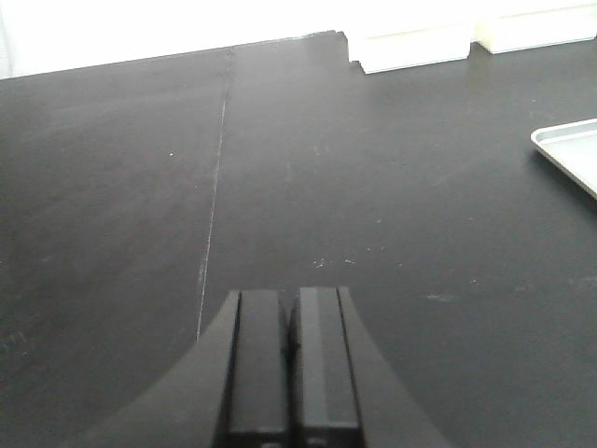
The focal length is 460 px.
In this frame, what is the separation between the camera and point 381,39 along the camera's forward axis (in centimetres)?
55.0

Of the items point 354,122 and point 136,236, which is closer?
point 136,236

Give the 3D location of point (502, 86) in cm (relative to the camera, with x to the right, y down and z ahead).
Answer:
(23.2, -12.8, 50.6)

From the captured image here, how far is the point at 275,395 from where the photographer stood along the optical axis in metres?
0.08

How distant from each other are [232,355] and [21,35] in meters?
0.82

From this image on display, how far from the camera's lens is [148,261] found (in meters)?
0.35

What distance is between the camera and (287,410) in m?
0.08

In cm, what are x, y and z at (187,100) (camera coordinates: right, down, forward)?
(-13.3, -13.5, 60.1)

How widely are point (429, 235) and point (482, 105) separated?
21.8 centimetres

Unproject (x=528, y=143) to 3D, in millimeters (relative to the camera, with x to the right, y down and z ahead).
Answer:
(210, -53, 407)

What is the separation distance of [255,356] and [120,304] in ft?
0.83

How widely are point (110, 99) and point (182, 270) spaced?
394 mm

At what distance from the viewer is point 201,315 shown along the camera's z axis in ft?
0.98

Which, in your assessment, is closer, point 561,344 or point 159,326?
point 561,344

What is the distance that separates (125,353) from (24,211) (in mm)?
224

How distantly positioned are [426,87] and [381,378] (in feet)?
1.64

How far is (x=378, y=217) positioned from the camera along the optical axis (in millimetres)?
354

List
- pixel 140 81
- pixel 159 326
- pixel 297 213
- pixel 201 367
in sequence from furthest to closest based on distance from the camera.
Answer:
1. pixel 140 81
2. pixel 297 213
3. pixel 159 326
4. pixel 201 367

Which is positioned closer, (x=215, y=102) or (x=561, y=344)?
(x=561, y=344)

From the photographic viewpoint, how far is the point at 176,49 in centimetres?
76.3

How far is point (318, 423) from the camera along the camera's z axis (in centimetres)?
7.2

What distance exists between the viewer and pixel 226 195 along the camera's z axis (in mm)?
408

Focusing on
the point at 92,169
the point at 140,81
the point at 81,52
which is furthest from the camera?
the point at 81,52
